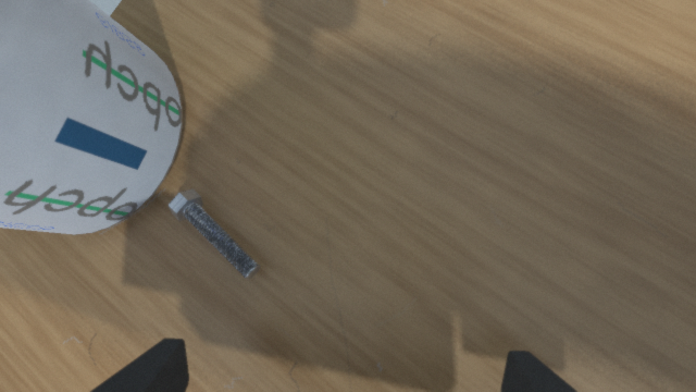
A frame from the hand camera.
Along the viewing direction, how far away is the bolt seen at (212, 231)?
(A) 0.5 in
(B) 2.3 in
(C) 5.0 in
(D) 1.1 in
C
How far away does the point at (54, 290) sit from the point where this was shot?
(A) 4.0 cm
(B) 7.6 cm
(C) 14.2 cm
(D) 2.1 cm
C
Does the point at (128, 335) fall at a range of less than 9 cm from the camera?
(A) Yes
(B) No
B
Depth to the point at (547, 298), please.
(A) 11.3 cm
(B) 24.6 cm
A
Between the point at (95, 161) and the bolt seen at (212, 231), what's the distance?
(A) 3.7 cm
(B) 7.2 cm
A
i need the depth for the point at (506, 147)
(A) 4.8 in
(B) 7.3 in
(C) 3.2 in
A
